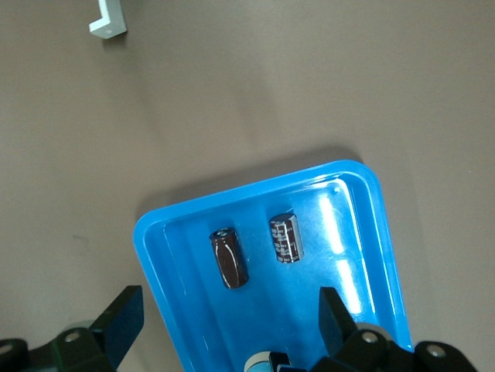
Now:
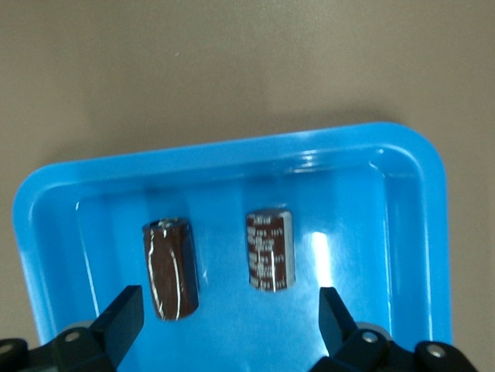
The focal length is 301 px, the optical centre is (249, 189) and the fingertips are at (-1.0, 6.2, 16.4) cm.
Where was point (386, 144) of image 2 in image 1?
[344, 171]
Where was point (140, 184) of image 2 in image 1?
[202, 213]
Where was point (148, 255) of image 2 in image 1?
[215, 253]
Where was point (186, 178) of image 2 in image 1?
[230, 205]
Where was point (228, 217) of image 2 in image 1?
[258, 223]
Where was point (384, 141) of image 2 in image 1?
[342, 170]
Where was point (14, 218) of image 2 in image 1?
[135, 245]
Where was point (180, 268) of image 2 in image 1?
[236, 258]
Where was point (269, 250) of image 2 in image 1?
[286, 240]
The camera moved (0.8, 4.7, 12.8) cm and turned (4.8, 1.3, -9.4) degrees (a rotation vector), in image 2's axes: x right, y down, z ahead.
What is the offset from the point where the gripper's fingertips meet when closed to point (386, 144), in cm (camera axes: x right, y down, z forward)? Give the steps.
Match in image 1: (344, 171)
Lens distortion: small
With the camera's turn undone = (344, 171) rotated by (-4.8, -1.3, 9.4) degrees = (336, 211)
Disparity in y = 211 - 144 = 67 px
Pixels from centre = 211 - 189 = 22 px
Depth = (focal length × move down - pixels from centre × move ahead) / disparity = (301 × 4.7 - 22 × 12.8) / 67 = (1414.7 - 281.6) / 67 = 1133.1 / 67 = 16.9 cm
Right of the camera = (x - centre x) × depth / focal length = (386 - 249) × 16.9 / 301 = 7.7 cm
Down from the camera = (y - centre y) × depth / focal length = (144 - 189) × 16.9 / 301 = -2.5 cm
From the fingertips = (right, down, depth) - fingertips = (7.7, -2.5, 16.9) - (-1.0, 6.2, 16.4) = (8.7, -8.7, 0.5) cm
Between the fingers? no
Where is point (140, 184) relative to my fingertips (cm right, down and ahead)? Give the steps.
Match in image 1: (202, 213)
Lens distortion: small
With the camera's turn undone = (202, 213) rotated by (-4.8, -1.3, 9.4) degrees = (189, 230)
Disparity in x = 189 - 140 = 49 px
Pixels from centre = 189 - 249 = -60 px
Depth = (focal length × move right - pixels from centre × move ahead) / disparity = (301 × 0.8 - (-60) × 12.8) / 49 = (240.8 - (-768)) / 49 = 1008.8 / 49 = 20.6 cm
Right of the camera = (x - centre x) × depth / focal length = (140 - 249) × 20.6 / 301 = -7.5 cm
Down from the camera = (y - centre y) × depth / focal length = (184 - 189) × 20.6 / 301 = -0.3 cm
From the fingertips = (right, down, depth) - fingertips = (-7.5, -0.3, 20.6) - (-1.0, 6.2, 16.4) = (-6.5, -6.5, 4.2) cm
Between the fingers? no
